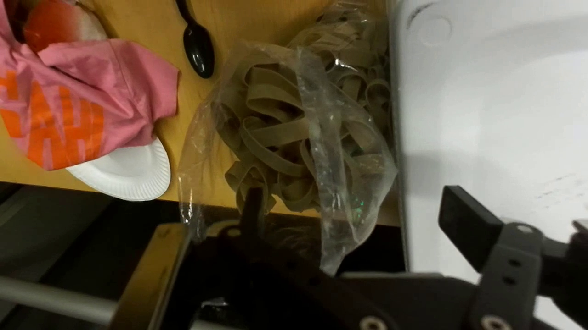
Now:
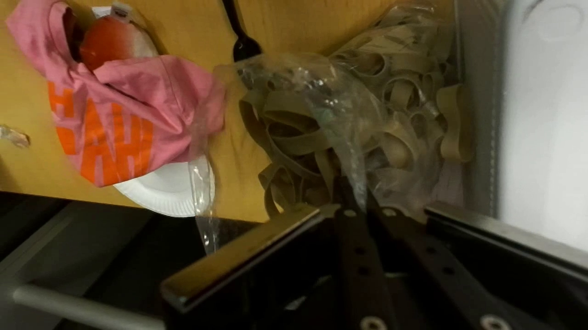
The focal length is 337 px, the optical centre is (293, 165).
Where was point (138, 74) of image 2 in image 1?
[85, 57]
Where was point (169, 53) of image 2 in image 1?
[119, 37]
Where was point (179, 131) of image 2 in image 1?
[130, 115]
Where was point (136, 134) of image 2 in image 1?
[86, 117]
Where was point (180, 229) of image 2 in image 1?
[142, 214]
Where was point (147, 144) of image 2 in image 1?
[98, 128]
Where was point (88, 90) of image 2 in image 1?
[33, 73]
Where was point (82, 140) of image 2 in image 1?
[29, 123]
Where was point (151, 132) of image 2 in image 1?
[102, 116]
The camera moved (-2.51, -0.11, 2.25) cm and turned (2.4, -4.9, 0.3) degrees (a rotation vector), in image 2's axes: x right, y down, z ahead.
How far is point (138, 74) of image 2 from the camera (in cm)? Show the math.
Match in image 1: (85, 57)
Lens distortion: small
With the camera's turn undone = (85, 57) rotated by (-2.4, 4.9, -0.3) degrees = (125, 78)
Parallax in x = 125 − 138 = -13 px
Pixels from centre = 125 − 293 = -168 px
Depth = (focal length × move right − pixels from centre × move ahead) ÷ parallax = (337 × (-2.51) − (-168) × 2.25) ÷ (-13) = (-845.87 − (-378)) ÷ (-13) = -467.87 ÷ (-13) = 36.0 cm
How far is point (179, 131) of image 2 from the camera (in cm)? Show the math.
Match in image 1: (130, 115)
Lens distortion: small
With the camera's turn undone = (130, 115) rotated by (-2.4, 4.9, -0.3) degrees = (165, 132)
Parallax in x = 165 − 179 = -14 px
Pixels from centre = 165 − 293 = -128 px
Depth = (focal length × move right − pixels from centre × move ahead) ÷ parallax = (337 × (-2.51) − (-128) × 2.25) ÷ (-14) = (-845.87 − (-288)) ÷ (-14) = -557.87 ÷ (-14) = 39.8 cm
